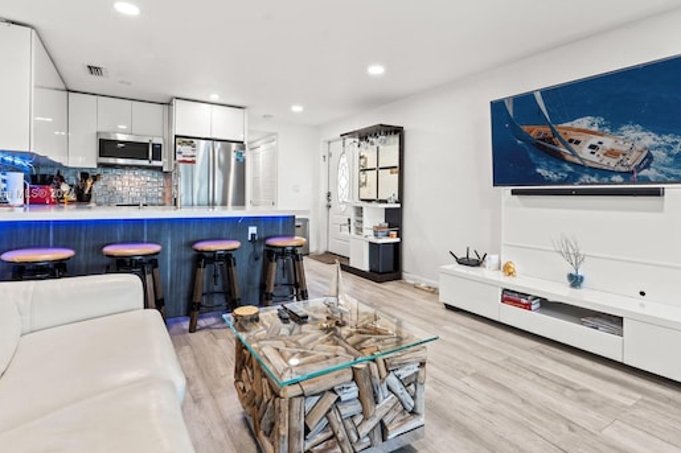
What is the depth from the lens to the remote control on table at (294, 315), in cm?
194.8
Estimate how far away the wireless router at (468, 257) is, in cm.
364.5
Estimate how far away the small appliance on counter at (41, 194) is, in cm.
396.9
